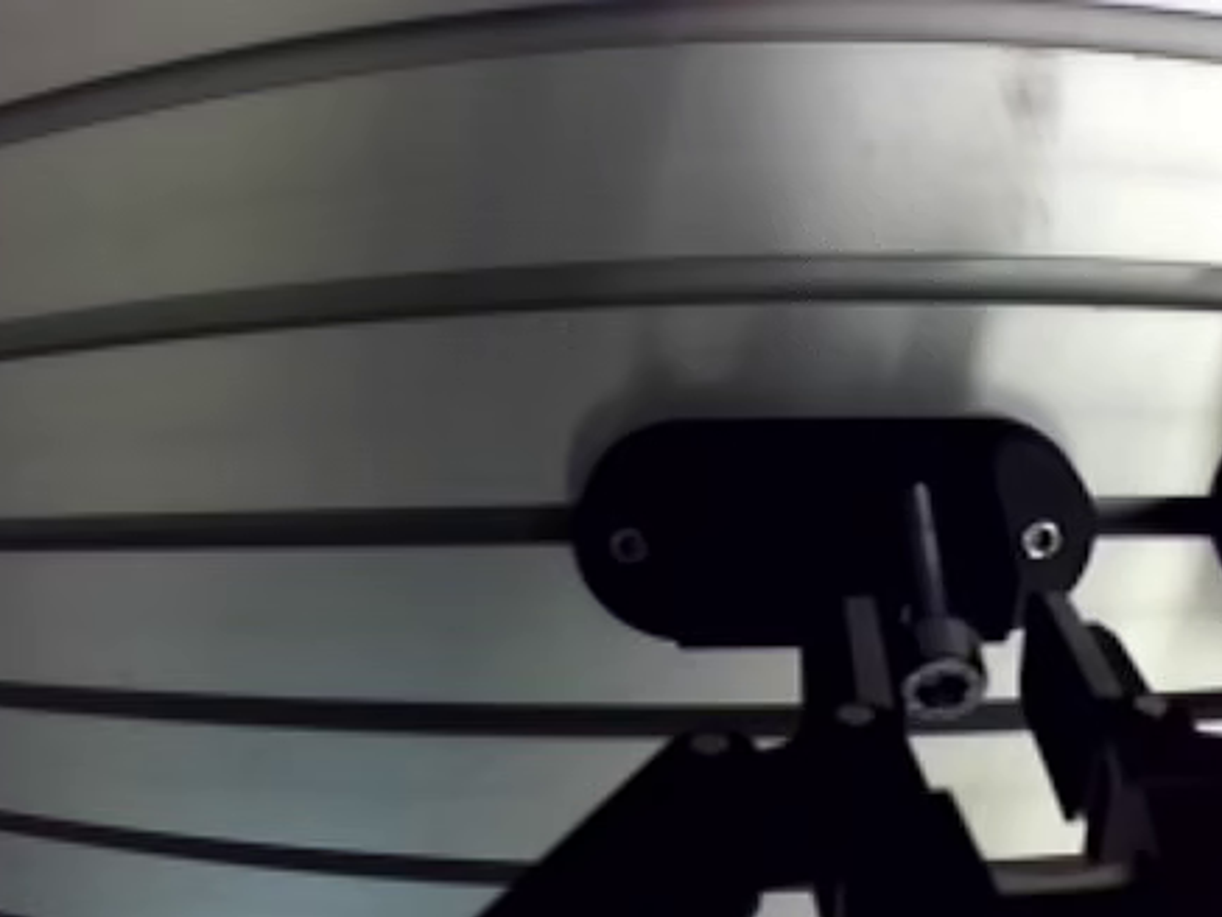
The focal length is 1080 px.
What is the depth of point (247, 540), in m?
0.227
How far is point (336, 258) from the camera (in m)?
0.196
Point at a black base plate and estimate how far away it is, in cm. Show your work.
Position in the image: (739, 515)
Edge pixels: (574, 532), (1094, 532)
Apparent size = 1094 - 574 = 520 px
Physical size: about 10.4 cm
Depth = focal length * physical size / apparent size = 1080 * 10.4 / 520 = 21.6 cm
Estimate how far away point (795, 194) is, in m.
0.191
